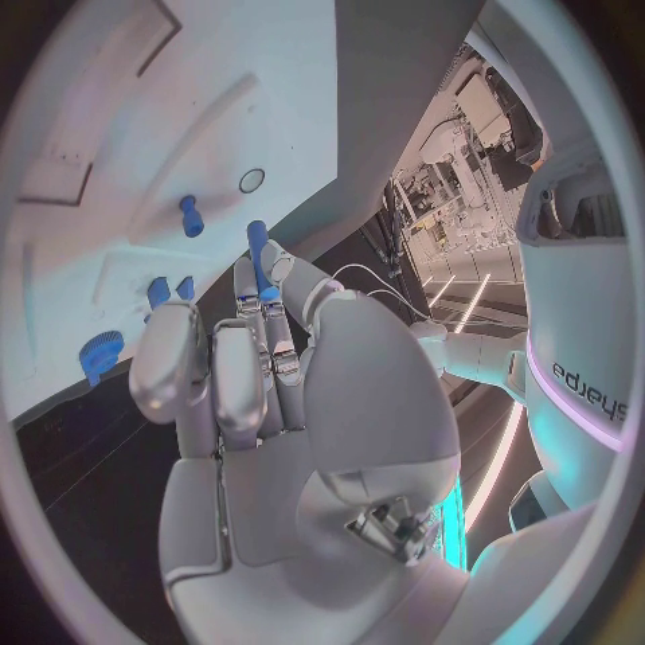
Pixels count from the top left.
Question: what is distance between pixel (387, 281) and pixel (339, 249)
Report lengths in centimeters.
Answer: 21.5

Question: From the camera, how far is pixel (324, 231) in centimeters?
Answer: 40.4

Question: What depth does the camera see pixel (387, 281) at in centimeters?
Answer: 66.8

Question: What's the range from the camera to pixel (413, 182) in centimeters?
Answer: 277.8

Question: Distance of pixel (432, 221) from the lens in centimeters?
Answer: 247.4

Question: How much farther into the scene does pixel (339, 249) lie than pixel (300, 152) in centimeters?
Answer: 51.1

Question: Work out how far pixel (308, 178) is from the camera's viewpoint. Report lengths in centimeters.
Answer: 17.1

